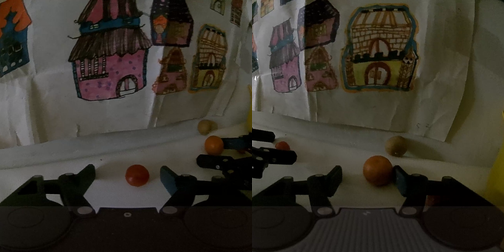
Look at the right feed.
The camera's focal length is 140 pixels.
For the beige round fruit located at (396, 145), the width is 1.2 inches.
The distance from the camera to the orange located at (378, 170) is 5.6 inches.
